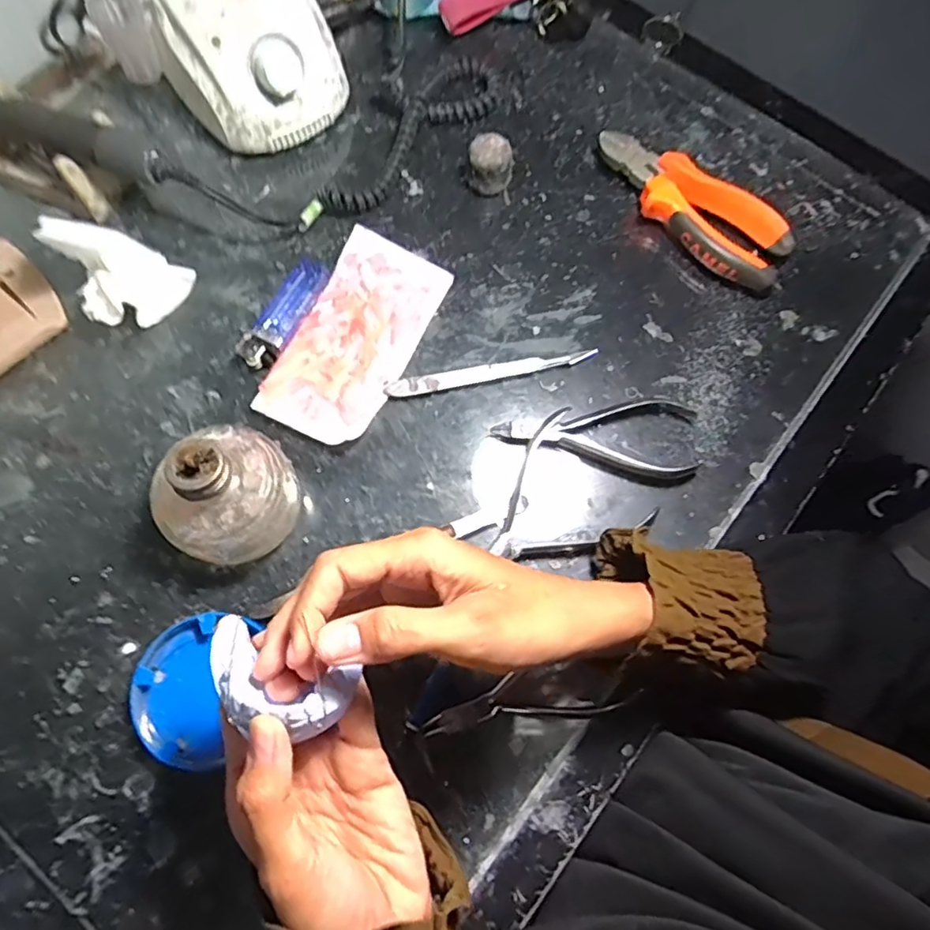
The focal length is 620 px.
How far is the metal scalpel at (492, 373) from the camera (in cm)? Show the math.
Edge pixels: (384, 390), (595, 354)
Actual span parallel to the image plane ≈ 13.9 cm
Span in the image = √((595 - 384)² + (390 - 354)²) = 214 px
Depth = focal length · actual span / span in the image = 620 · 13.9 / 214 = 40.3 cm
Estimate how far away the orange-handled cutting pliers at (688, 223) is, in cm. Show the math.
Edge pixels: (597, 139), (791, 253)
Actual span parallel to the image plane ≈ 15.7 cm
Span in the image = √((791 - 597)² + (253 - 139)²) = 225 px
Depth = focal length · actual span / span in the image = 620 · 15.7 / 225 = 43.3 cm
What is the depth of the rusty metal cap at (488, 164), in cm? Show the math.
Edge pixels: (490, 132), (490, 196)
Actual span parallel to the image plane ≈ 4.5 cm
Span in the image = 196 - 132 = 64 px
Depth = focal length · actual span / span in the image = 620 · 4.5 / 64 = 43.6 cm
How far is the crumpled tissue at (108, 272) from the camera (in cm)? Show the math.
Edge pixels: (32, 233), (177, 308)
Actual span parallel to the image plane ≈ 10.2 cm
Span in the image = √((177 - 32)² + (308 - 233)²) = 163 px
Depth = focal length · actual span / span in the image = 620 · 10.2 / 163 = 38.8 cm
